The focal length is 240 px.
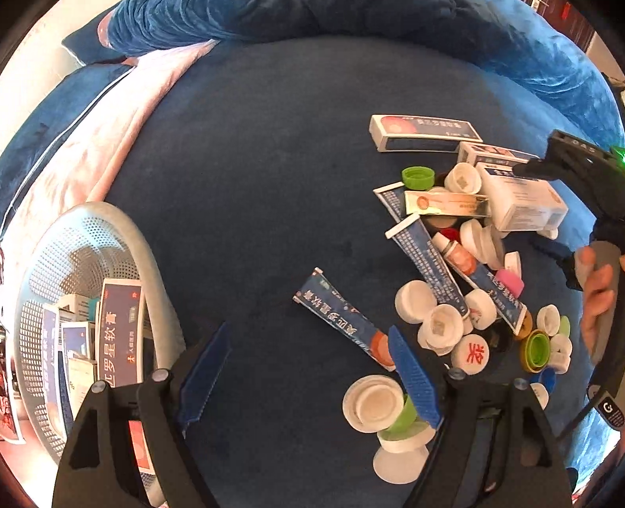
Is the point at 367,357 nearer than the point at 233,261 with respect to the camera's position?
Yes

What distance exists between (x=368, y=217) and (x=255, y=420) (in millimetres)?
183

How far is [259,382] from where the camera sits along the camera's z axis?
154 millimetres

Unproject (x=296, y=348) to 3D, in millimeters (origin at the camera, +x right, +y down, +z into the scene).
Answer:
(-11, 67, 163)

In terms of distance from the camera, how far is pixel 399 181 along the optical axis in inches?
8.31

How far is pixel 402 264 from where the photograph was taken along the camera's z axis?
181 millimetres

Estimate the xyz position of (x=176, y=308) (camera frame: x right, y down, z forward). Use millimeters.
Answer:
(-115, 45, 178)

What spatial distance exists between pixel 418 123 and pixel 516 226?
0.142 m

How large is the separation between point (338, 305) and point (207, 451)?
0.523ft

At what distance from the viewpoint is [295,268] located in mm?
186

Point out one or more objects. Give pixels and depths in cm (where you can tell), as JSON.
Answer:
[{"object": "pale perforated basket", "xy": [126, 243], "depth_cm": 12.0}, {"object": "blue velvet bed", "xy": [253, 176], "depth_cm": 22.2}, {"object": "pink blanket", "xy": [114, 129]}, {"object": "blue ointment tube", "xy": [344, 319], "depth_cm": 15.7}]

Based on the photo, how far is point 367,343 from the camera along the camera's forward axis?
0.150 m

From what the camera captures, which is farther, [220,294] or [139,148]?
[139,148]

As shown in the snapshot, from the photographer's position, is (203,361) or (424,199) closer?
(203,361)

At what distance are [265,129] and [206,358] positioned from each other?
24.8cm

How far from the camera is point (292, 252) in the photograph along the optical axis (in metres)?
0.191

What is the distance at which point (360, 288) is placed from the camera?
0.177 m

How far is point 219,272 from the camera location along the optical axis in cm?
18.8
